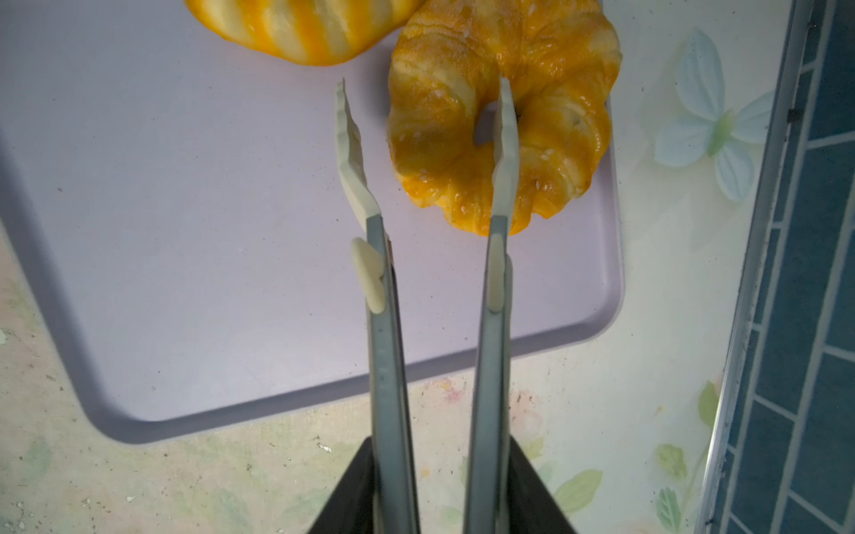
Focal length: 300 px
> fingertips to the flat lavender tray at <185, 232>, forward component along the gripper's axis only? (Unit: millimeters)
129 millimeters
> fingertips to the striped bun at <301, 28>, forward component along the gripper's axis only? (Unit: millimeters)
134 millimeters
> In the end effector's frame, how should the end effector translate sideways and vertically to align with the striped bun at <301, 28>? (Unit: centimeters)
6.7 centimeters left; 12.7 centimeters up
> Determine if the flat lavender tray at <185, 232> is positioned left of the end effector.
Yes
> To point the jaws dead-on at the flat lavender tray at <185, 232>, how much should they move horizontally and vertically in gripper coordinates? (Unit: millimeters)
161 millimeters left; 25 millimeters up
